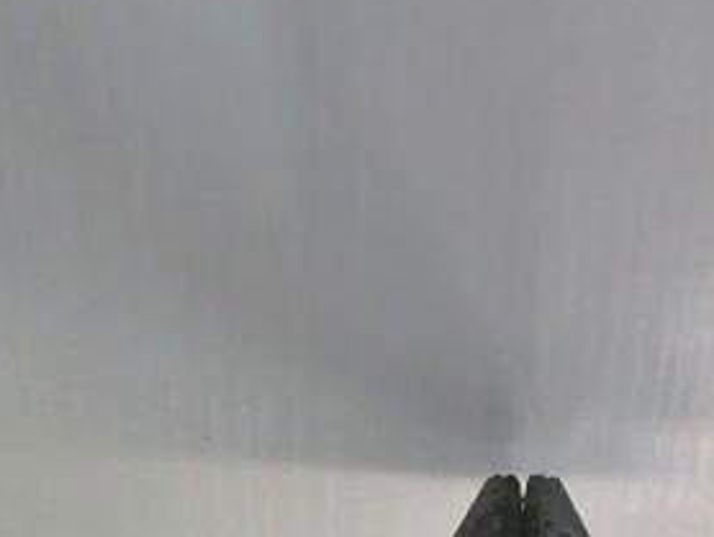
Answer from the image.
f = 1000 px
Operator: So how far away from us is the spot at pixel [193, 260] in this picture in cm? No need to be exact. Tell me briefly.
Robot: Somewhere near 15 cm.
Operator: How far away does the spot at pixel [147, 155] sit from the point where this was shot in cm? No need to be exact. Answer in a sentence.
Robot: I'd estimate 15 cm.
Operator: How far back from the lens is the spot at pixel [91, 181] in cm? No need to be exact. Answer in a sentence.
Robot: The spot at pixel [91, 181] sits about 15 cm away.
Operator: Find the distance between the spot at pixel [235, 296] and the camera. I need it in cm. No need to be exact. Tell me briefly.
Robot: Approximately 15 cm.
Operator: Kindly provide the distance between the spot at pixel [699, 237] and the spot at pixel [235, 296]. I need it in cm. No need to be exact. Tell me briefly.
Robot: Looks like 7 cm.
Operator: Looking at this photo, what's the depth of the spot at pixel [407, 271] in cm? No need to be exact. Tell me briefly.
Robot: 15 cm, roughly.
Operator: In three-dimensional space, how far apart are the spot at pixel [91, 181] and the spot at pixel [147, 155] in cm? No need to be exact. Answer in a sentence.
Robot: It comes to 1 cm.
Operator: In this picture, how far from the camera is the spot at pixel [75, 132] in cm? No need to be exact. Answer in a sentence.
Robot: It's roughly 15 cm from the lens.
